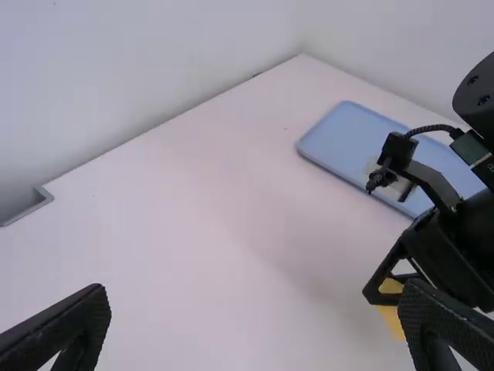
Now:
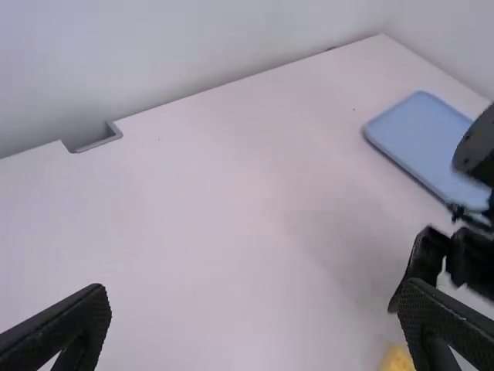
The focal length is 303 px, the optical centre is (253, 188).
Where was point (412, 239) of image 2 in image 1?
[357, 241]
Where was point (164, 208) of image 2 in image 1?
[108, 264]
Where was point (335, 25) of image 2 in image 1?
[255, 53]
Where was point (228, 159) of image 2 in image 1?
[168, 201]
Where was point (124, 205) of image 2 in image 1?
[64, 270]
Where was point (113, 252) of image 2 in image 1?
hidden
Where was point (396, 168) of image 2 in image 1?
[332, 176]
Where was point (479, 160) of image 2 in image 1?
moved
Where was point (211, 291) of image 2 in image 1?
[167, 339]
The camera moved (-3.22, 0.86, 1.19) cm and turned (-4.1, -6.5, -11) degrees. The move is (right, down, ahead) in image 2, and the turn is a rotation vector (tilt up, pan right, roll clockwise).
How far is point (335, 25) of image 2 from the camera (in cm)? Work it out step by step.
Match in image 1: (255, 53)
Lens distortion: small
With the camera's turn undone = (255, 53) rotated by (4.1, 6.5, 11) degrees = (319, 31)
Disparity in x = 319 - 335 = -16 px
Pixels from centre = 319 - 253 = 66 px
Depth = (focal length · move right - pixels from centre · move ahead) / disparity = (303 · (-3.22) - 66 · 1.19) / (-16) = (-975.66 - 78.54) / (-16) = -1054.2 / (-16) = 65.9 cm
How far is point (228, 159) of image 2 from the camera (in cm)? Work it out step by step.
Match in image 1: (168, 201)
Lens distortion: small
With the camera's turn undone = (168, 201) rotated by (4.1, 6.5, 11) degrees = (205, 167)
Disparity in x = 205 - 228 = -23 px
Pixels from centre = 205 - 253 = -48 px
Depth = (focal length · move right - pixels from centre · move ahead) / disparity = (303 · (-3.22) - (-48) · 1.19) / (-23) = (-975.66 - (-57.12)) / (-23) = -918.54 / (-23) = 39.9 cm
